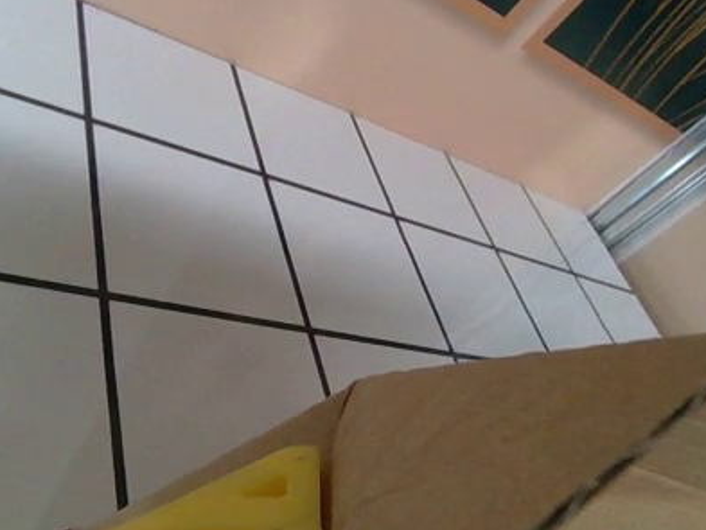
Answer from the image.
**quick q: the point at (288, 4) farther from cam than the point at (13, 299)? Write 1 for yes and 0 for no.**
1

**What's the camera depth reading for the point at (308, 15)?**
Approx. 42.6 cm.

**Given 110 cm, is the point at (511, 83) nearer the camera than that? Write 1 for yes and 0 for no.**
1

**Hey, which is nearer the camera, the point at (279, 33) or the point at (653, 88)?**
The point at (279, 33).

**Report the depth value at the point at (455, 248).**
Approx. 47.3 cm.

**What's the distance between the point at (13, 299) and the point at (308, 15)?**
Approx. 26.5 cm.

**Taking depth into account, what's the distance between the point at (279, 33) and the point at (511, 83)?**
Approx. 18.7 cm.

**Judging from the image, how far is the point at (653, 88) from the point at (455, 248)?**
Approx. 23.9 cm.

